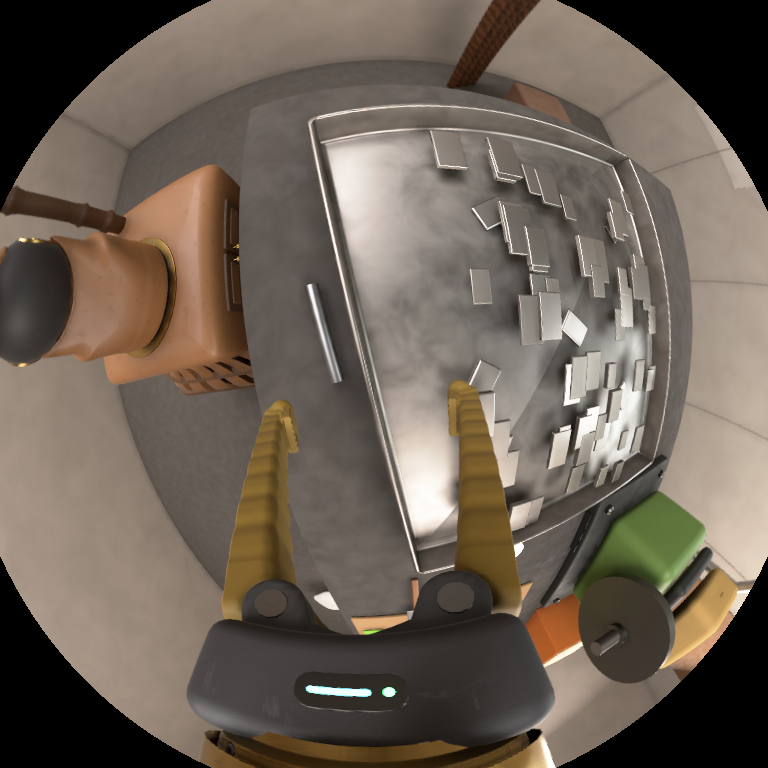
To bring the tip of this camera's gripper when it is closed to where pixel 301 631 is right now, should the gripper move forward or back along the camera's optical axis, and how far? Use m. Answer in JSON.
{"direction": "back", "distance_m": 0.199}

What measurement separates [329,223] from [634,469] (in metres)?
0.72

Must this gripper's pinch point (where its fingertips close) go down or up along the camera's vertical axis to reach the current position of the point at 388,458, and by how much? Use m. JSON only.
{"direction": "down", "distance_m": 0.059}

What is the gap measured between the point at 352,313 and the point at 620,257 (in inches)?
19.48

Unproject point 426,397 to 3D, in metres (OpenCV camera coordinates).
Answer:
(0.054, 0.017, 0.319)

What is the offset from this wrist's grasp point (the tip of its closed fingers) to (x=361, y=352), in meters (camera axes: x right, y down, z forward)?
(-0.010, -0.056, 0.016)

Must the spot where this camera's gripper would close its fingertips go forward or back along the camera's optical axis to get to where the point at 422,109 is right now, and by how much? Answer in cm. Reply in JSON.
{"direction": "back", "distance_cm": 4.9}

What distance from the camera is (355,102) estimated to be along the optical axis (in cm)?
21.3

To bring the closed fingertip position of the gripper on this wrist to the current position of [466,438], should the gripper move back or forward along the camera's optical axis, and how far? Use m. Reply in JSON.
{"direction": "back", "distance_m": 0.103}

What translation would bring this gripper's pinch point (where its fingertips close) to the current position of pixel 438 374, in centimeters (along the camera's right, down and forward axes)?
(8.0, -3.6, 8.0)

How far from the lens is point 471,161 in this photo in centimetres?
24.3

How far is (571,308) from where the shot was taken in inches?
11.76

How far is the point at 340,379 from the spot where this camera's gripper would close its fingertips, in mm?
82

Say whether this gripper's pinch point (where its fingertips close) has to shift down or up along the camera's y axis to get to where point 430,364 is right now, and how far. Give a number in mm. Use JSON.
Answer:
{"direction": "up", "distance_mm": 49}

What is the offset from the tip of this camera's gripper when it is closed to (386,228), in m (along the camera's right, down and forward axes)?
(0.015, -0.212, 0.035)

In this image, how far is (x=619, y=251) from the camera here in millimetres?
275

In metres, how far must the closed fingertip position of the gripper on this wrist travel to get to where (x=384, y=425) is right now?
0.09

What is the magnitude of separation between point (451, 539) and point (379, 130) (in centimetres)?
65.8

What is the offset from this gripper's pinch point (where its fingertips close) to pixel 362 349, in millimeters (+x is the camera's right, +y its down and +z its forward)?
(-9, -59, 16)

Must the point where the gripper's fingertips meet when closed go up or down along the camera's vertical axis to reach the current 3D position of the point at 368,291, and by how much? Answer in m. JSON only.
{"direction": "up", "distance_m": 0.133}
